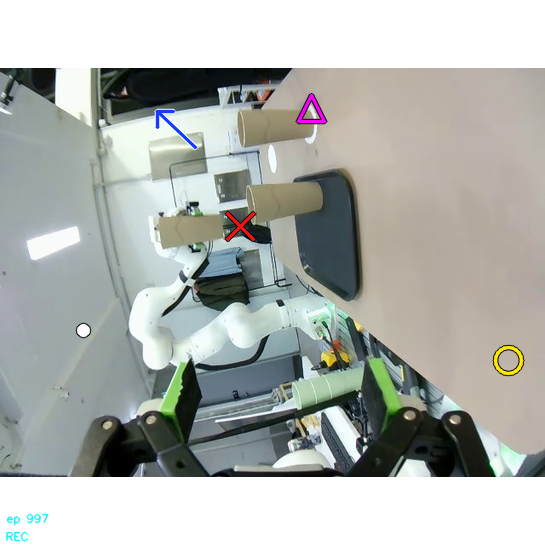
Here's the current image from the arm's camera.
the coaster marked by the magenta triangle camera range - 2.0 ft
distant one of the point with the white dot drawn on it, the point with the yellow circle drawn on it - the point with the white dot drawn on it
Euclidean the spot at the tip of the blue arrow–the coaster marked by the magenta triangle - 12.7 ft
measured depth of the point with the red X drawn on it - 14.0 ft
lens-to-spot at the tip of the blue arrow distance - 11.5 ft
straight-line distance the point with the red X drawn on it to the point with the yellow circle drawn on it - 13.7 ft
